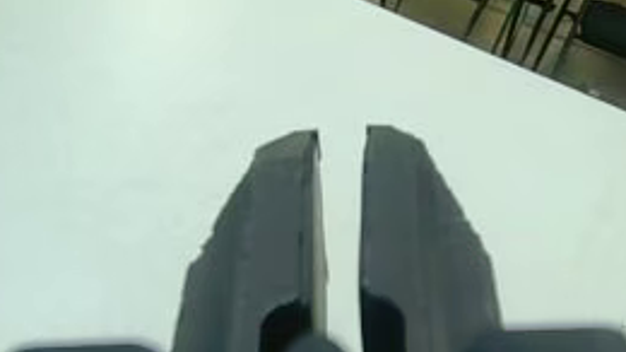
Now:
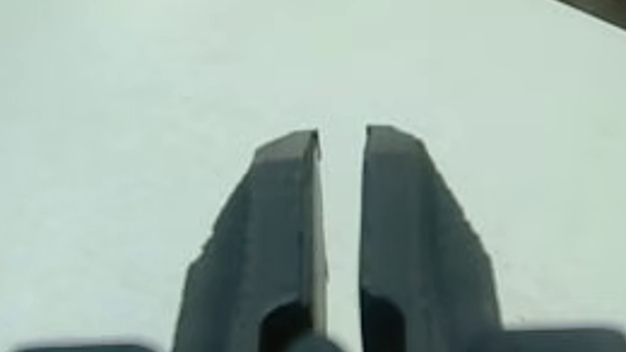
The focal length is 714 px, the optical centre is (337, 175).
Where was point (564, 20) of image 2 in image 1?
[554, 97]
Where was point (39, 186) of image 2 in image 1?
[48, 279]
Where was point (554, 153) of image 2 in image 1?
[550, 234]
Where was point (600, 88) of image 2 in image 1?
[594, 167]
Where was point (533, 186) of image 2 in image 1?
[529, 269]
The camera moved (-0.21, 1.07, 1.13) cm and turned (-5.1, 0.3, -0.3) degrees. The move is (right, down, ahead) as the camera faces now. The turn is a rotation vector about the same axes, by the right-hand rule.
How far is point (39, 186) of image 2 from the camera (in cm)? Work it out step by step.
Match in image 1: (48, 279)
Lens distortion: small
Corrected for the turn = (48, 279) rotated by (5.1, -0.3, 0.3) degrees = (46, 213)
Shift in y = 213 - 186 = 27 px
Pixels from centre = 213 - 175 = 38 px
Depth = (focal length × move down - pixels from centre × move ahead) / shift = (714 × 1.07 - 38 × 1.13) / 27 = (763.98 - 42.94) / 27 = 721.04 / 27 = 26.7 cm
